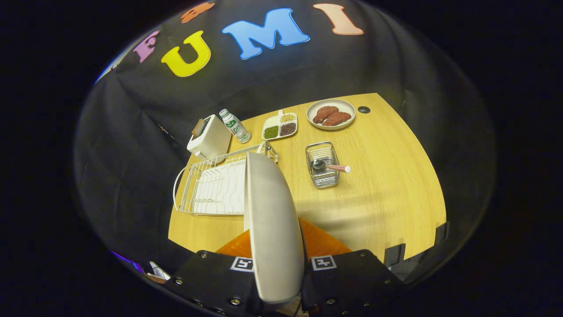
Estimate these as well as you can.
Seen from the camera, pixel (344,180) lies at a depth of 38.5 cm.
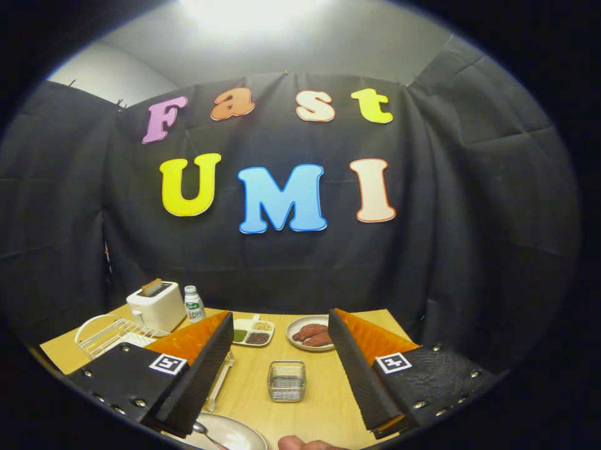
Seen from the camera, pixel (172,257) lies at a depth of 78.0 cm.
